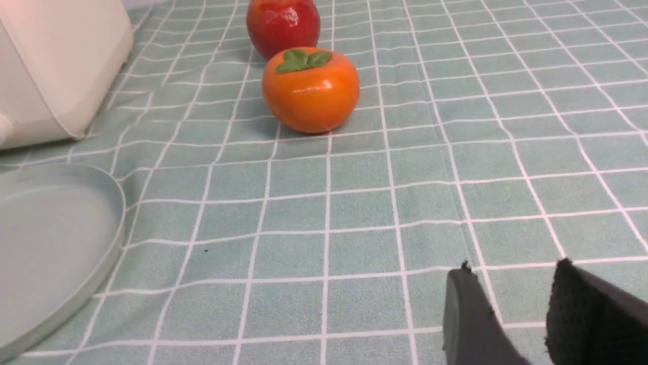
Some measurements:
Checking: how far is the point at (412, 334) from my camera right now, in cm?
24.9
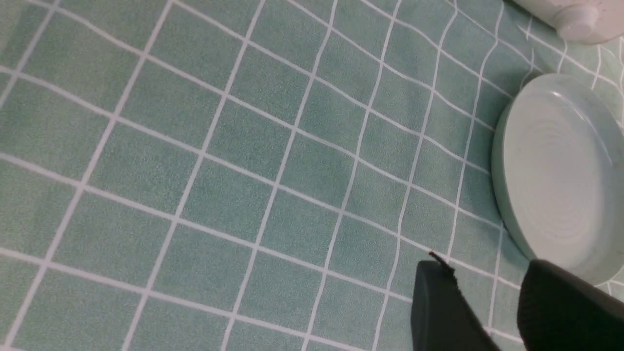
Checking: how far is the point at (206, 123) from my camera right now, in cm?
25.0
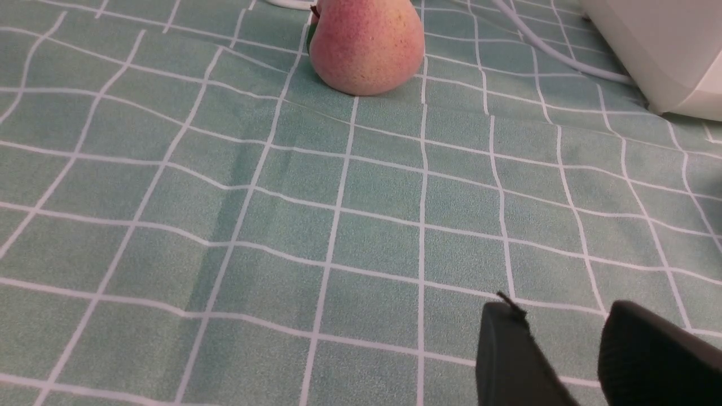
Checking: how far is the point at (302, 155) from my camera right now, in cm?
28.9
